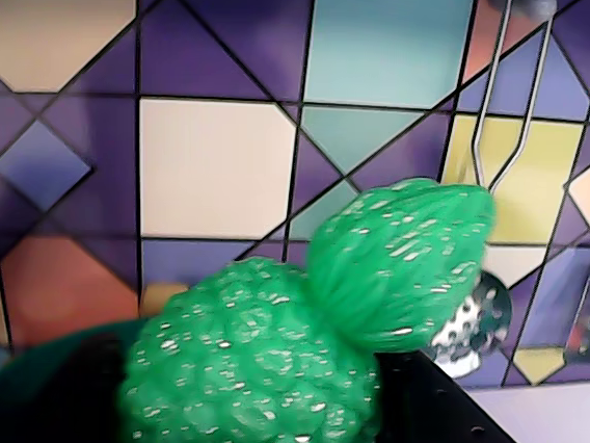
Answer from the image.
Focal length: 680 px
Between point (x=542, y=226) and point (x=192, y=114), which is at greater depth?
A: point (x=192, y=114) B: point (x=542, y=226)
B
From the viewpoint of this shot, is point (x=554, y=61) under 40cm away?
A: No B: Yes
B
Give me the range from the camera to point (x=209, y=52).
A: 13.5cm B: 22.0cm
B
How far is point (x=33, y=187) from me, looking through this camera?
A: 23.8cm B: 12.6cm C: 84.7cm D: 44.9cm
A
